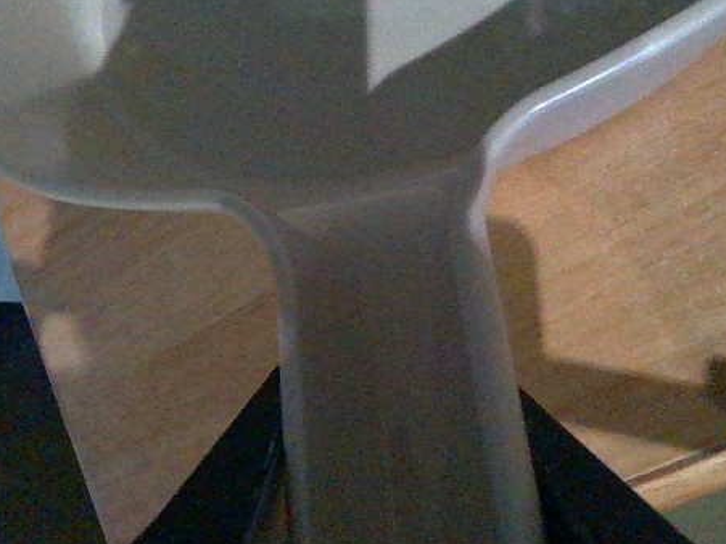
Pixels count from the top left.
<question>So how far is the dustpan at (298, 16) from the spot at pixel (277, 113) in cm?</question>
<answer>2.7 cm</answer>
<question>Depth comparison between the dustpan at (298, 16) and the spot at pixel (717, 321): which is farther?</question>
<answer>the dustpan at (298, 16)</answer>
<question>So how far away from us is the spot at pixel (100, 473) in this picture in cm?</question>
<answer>17.3 cm</answer>
